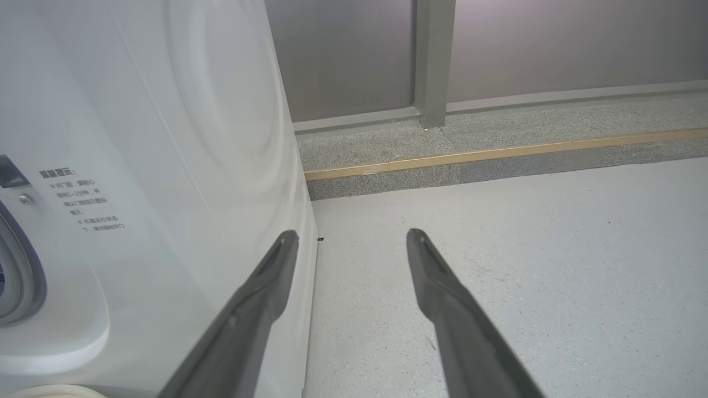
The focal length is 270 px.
The z-distance from the camera to the point at [217, 74] is 27 centimetres.
The point at [217, 74] and the point at [254, 341] sit about 28 centimetres from each other.
Comparing the point at [60, 177] and the point at [634, 67], the smaller distance from the camera belongs to the point at [60, 177].
The camera sees the point at [254, 341] at a depth of 7 centimetres.
